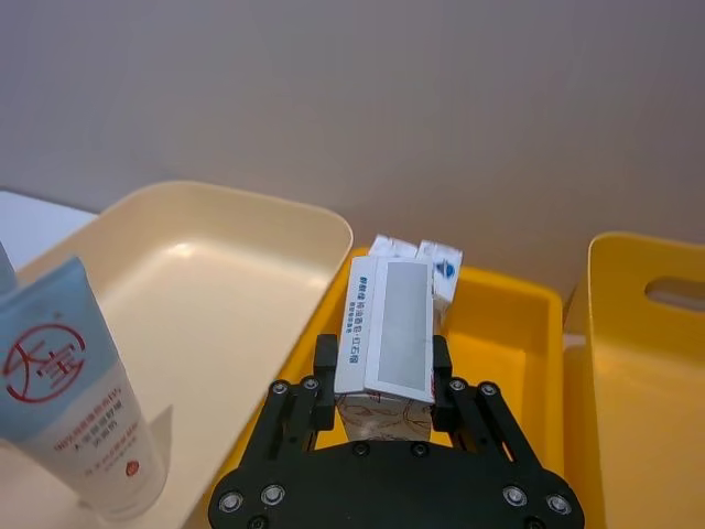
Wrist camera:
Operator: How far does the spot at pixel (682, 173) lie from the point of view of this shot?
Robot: 0.300 metres.
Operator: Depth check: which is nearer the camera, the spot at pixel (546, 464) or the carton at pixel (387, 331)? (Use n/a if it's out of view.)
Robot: The carton at pixel (387, 331).
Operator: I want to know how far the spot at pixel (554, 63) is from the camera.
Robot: 0.286 metres.
